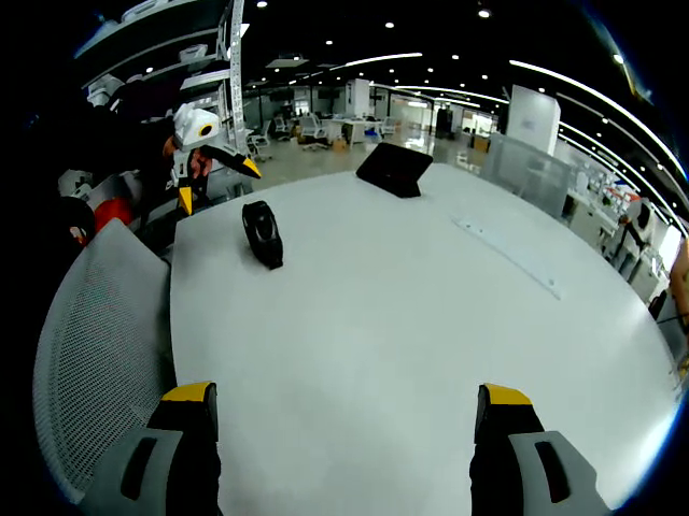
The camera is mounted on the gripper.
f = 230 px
[INFO] est. distance the tape measure at (263,233) to the point at (537,317): 452 mm
[INFO] camera-nearest of the point at (459,382) and the point at (537,317): the point at (459,382)
[INFO] proximity winner the point at (466,431) vs the tape measure at (263,233): the point at (466,431)
[INFO] closest between the point at (168,357) and the point at (397,242): the point at (168,357)
